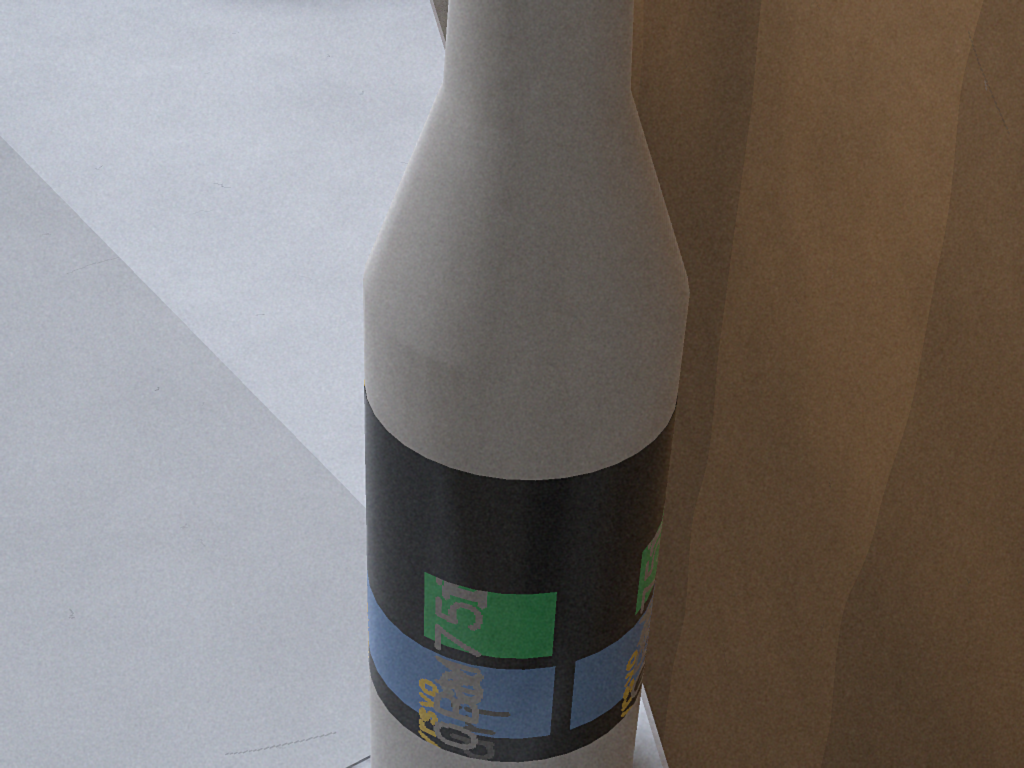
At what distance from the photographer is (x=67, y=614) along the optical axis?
1.419ft

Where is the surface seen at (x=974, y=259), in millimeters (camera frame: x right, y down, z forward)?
(143, -38, 525)

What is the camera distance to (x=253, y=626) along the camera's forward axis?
1.417 ft

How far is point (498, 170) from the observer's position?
11.02 inches

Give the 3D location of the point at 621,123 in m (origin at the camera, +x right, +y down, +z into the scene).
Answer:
(0.018, -0.043, 0.284)

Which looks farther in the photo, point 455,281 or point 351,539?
point 351,539

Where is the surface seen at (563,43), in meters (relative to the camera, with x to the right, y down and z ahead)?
(0.008, -0.054, 0.269)

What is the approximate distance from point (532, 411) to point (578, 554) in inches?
1.43

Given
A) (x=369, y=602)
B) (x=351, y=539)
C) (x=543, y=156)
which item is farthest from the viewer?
(x=351, y=539)

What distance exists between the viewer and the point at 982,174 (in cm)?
51.6

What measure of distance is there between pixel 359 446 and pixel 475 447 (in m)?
0.196

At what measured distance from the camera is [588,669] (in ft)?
1.109

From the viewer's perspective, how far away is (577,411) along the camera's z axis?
29.6 centimetres

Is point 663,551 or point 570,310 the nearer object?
point 570,310

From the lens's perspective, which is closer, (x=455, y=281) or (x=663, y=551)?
(x=455, y=281)

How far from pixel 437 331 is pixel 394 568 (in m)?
0.061

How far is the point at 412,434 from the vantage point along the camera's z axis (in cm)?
30.7

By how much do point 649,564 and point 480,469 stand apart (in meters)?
0.052

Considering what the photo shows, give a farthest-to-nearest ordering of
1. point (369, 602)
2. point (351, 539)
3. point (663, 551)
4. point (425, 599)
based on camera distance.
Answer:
point (663, 551) → point (351, 539) → point (369, 602) → point (425, 599)

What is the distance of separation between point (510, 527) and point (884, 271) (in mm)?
324

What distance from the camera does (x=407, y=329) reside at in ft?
0.969

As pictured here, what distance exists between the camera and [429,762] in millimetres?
355

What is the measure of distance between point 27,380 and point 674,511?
1.565 feet
